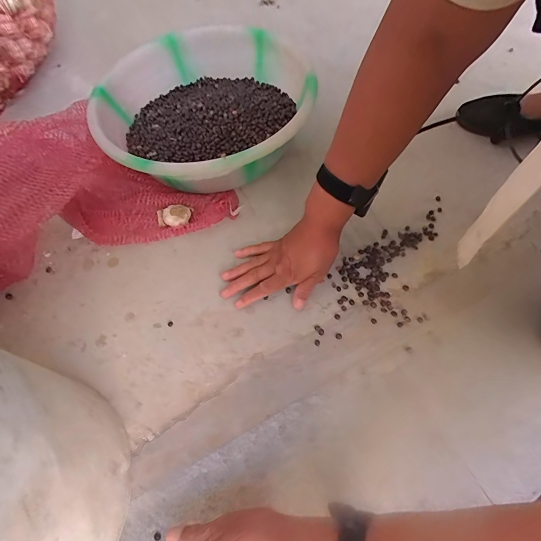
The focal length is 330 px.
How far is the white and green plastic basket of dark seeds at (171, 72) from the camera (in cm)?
55.9
